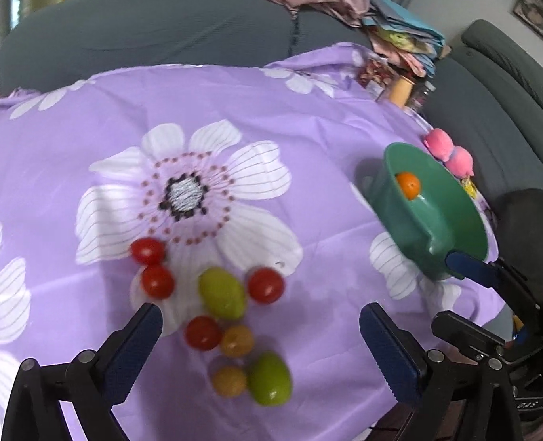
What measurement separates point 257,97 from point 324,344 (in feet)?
1.302

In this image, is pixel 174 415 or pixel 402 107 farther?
pixel 402 107

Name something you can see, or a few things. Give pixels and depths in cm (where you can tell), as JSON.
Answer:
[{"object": "grey sofa", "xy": [169, 31]}, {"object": "bottle", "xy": [401, 90], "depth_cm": 65.7}, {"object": "pink plush toy", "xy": [460, 162], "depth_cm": 52.7}]

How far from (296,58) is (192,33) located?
0.277m

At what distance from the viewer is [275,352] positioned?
18.0 centimetres

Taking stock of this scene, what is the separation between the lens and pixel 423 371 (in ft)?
0.186

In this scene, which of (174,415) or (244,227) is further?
(244,227)

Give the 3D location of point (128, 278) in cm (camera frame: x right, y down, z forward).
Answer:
(-11.5, 4.6, 16.9)

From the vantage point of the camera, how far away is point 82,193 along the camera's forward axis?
0.183m

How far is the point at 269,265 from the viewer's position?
0.226m

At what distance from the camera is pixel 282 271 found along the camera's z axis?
0.741ft

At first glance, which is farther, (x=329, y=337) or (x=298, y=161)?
(x=298, y=161)

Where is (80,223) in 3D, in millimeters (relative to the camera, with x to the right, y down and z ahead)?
(-170, 0, 170)

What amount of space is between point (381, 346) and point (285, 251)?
157mm

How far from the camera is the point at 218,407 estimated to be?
5.41 inches

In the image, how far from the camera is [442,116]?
635mm

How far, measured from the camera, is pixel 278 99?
1.363 ft

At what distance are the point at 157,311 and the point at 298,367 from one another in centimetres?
13.2
